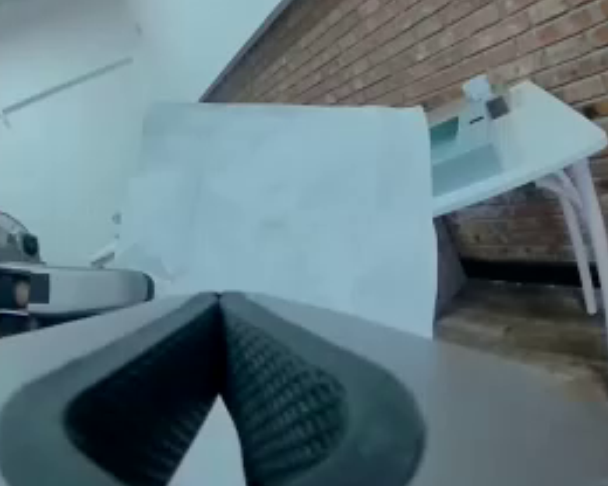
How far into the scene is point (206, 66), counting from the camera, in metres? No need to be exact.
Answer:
I'd say 1.94 m.
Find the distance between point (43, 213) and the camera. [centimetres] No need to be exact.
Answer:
Estimated at 228 cm.
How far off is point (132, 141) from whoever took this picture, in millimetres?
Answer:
Its depth is about 2556 mm.
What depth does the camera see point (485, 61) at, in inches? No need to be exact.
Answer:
Maybe 37 in.
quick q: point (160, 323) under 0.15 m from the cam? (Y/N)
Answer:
Y.
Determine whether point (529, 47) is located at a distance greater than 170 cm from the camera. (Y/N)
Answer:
N.
